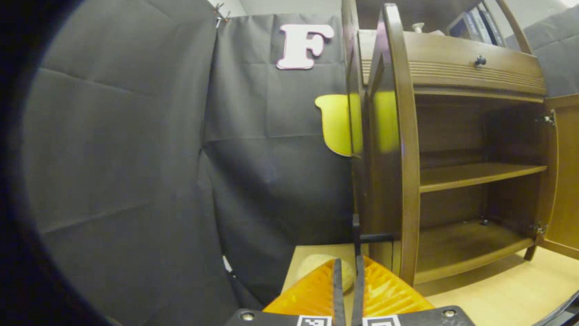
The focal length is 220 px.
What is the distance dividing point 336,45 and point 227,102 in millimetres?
631

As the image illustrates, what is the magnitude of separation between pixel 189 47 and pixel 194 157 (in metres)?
0.610

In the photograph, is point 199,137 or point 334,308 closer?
point 334,308

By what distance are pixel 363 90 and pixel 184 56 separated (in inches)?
36.72

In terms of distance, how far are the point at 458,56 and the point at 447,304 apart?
64.5 centimetres

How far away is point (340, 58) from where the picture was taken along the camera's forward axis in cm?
95.3

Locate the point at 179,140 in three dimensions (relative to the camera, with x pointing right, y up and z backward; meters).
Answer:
(-0.487, 0.100, -0.875)

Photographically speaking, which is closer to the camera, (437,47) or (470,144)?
(437,47)

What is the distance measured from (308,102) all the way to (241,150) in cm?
38.6

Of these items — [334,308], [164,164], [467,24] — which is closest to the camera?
[334,308]

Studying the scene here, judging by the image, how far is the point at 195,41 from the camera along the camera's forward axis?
35.70 inches

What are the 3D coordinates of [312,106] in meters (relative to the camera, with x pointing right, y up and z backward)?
(0.095, 0.285, -0.943)

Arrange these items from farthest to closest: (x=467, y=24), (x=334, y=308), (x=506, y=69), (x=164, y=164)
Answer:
(x=164, y=164)
(x=467, y=24)
(x=506, y=69)
(x=334, y=308)

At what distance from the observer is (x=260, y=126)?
0.970 m

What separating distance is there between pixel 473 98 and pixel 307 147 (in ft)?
2.227

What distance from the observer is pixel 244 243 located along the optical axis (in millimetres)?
974

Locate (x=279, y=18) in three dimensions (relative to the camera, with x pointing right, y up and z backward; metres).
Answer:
(-0.119, 0.910, -1.002)

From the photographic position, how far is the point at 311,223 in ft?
3.052

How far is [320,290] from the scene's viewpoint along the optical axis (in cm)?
10.2

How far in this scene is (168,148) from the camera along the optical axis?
0.816 m

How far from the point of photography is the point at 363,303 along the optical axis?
81 mm

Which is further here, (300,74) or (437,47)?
(300,74)

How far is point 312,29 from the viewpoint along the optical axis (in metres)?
0.979
